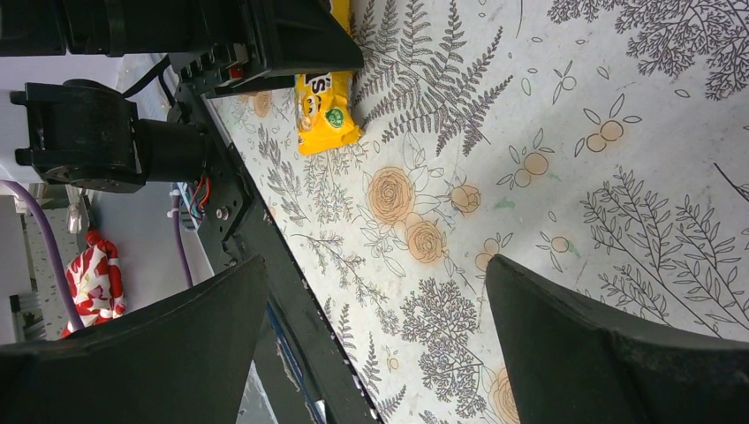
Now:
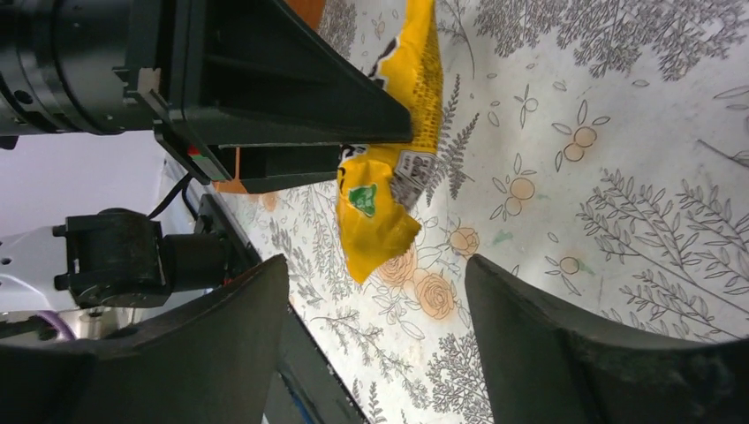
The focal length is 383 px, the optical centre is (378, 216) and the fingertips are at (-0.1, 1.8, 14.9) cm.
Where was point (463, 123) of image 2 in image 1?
[493, 81]
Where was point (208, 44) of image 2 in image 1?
out of view
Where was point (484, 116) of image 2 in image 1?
[517, 80]
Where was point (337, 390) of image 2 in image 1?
[309, 304]
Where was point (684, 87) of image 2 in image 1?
[722, 109]
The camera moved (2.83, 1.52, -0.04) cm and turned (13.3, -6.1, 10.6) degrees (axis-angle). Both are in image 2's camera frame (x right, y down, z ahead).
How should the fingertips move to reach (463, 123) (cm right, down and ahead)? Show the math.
Same point in image 1: (493, 81)
Lens distortion: small
With the camera's turn undone = (493, 81) rotated by (-13.3, 6.1, -10.6) degrees = (512, 150)
Shift in x = 512 - 463 = 49 px
Pixels from centre = 512 - 378 = 134 px
Depth = (focal length * move right - pixels from centre * move ahead) / shift = (383 * 2.83 - 134 * (-0.04)) / 49 = (1083.89 - (-5.36)) / 49 = 1089.25 / 49 = 22.2 cm
Right of the camera = (x - centre x) * depth / focal length = (463 - 378) * 22.2 / 383 = 4.9 cm
Down from the camera = (y - centre y) * depth / focal length = (123 - 216) * 22.2 / 383 = -5.4 cm
Offset = (right, down, depth) - fingertips = (4.9, -5.4, 22.2) - (-0.1, 1.8, 14.9) = (5.0, -7.2, 7.3) cm
Is that point where the fingertips would close? no
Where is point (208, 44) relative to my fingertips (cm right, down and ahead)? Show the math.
Same point in image 1: out of view, so can't triangulate
Estimated depth ≈ 13.5 cm
Right of the camera = (x - centre x) * depth / focal length = (208 - 378) * 13.5 / 383 = -6.0 cm
Down from the camera = (y - centre y) * depth / focal length = (44 - 216) * 13.5 / 383 = -6.1 cm
Offset = (right, down, depth) - fingertips = (-6.0, -6.1, 13.5) - (-0.1, 1.8, 14.9) = (-5.9, -7.9, -1.4) cm
Is that point where the fingertips would close? no
